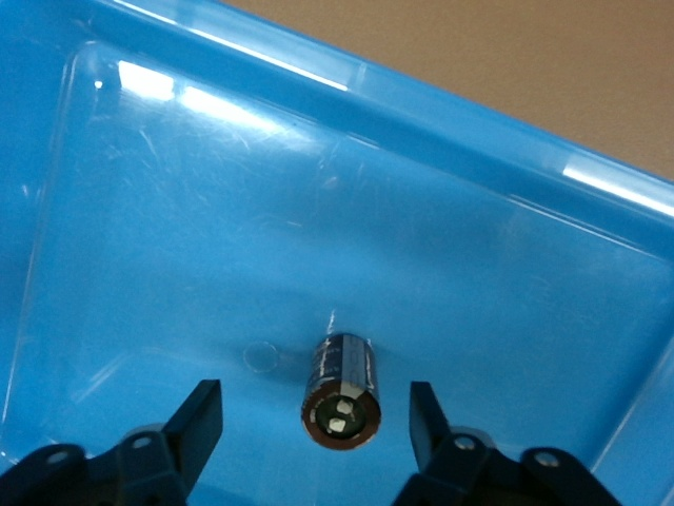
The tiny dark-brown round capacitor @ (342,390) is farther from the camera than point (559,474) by 5.4cm.
